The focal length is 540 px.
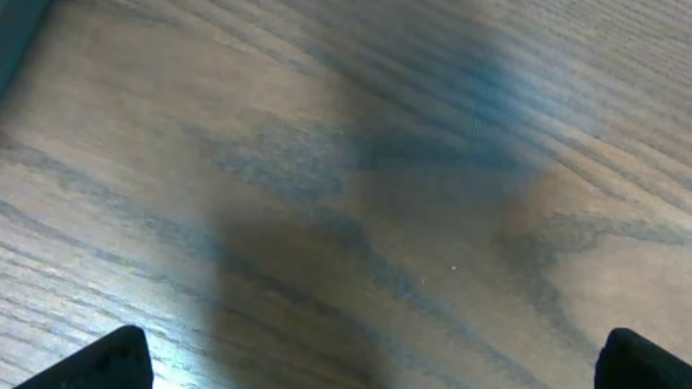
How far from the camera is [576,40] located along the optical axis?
216 millimetres

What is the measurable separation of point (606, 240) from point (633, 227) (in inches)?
0.51

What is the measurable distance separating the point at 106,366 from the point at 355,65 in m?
0.144

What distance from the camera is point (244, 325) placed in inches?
7.29

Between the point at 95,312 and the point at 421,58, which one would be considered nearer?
the point at 95,312

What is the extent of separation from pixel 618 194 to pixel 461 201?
65 millimetres

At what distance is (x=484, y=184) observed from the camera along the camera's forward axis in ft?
0.663

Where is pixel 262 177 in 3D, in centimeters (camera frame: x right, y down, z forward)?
(-3.0, -0.6, 19.3)

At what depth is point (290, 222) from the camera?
19.2cm

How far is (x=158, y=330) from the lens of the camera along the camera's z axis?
0.597ft

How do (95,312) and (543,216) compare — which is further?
(543,216)

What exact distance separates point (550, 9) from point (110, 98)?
175 mm

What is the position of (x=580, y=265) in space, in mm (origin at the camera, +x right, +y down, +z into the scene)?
(89, 27, 202)

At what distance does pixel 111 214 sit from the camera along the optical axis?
186mm

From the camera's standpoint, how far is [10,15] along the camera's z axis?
17.5 centimetres

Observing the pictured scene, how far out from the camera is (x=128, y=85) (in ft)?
0.631

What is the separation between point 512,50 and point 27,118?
0.594 feet

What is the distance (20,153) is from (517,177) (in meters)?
0.177

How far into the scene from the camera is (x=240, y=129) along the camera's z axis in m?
0.195

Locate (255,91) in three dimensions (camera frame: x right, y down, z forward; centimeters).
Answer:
(-3.3, -3.8, 19.7)

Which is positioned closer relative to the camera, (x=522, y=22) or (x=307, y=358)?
(x=307, y=358)
